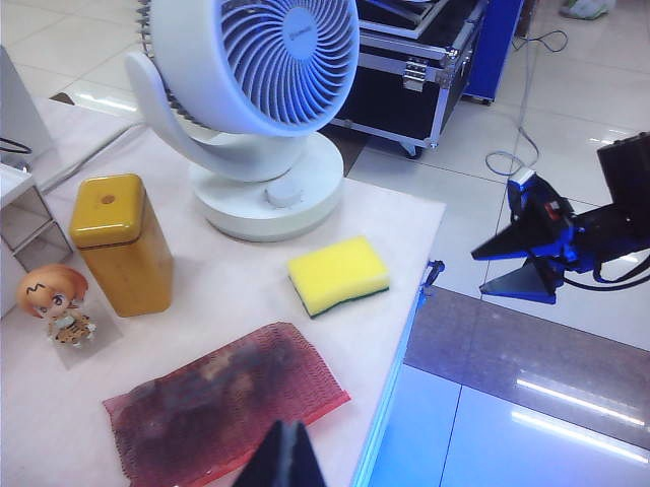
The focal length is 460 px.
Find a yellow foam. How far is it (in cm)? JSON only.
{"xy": [346, 271], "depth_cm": 52.4}
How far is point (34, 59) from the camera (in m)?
2.553
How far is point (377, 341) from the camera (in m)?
0.498
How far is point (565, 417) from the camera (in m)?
1.212
